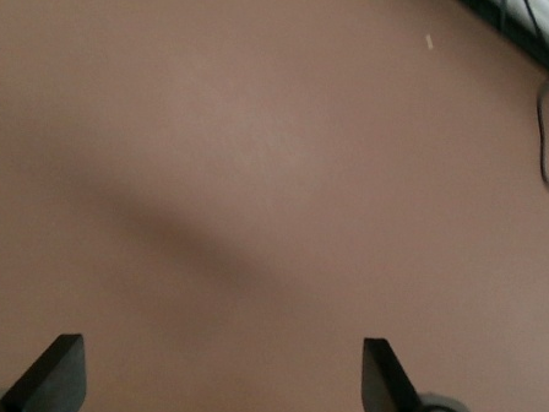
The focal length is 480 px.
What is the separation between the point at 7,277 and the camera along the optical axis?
1.651 feet

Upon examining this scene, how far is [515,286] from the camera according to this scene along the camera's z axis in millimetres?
582

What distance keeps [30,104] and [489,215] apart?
53.2 cm

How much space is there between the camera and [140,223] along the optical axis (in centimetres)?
51.5

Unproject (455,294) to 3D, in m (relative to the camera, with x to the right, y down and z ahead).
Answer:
(0.213, 0.104, 0.573)

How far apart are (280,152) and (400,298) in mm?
221

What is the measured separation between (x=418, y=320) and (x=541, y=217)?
0.19 metres

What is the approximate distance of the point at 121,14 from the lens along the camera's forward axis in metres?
0.49

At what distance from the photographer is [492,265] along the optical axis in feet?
1.89

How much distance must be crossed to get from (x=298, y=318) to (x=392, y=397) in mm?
440

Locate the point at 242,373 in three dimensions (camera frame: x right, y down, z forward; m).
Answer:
(-0.037, 0.190, 0.549)

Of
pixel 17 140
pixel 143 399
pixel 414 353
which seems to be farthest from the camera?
pixel 414 353

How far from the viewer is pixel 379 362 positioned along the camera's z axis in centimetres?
13.3

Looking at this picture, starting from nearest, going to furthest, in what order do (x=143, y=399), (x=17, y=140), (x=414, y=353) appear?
(x=17, y=140), (x=143, y=399), (x=414, y=353)

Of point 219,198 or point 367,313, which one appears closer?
point 219,198

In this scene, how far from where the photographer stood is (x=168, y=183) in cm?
51.5

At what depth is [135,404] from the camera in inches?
21.15

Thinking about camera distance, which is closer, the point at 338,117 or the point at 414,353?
the point at 338,117

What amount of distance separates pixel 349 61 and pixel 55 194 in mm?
353

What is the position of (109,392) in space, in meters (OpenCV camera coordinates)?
(-0.184, 0.207, 0.532)

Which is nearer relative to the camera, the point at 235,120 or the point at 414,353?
the point at 235,120

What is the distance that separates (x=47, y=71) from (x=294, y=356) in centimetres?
41.6

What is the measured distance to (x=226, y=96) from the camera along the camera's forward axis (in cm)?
51.2
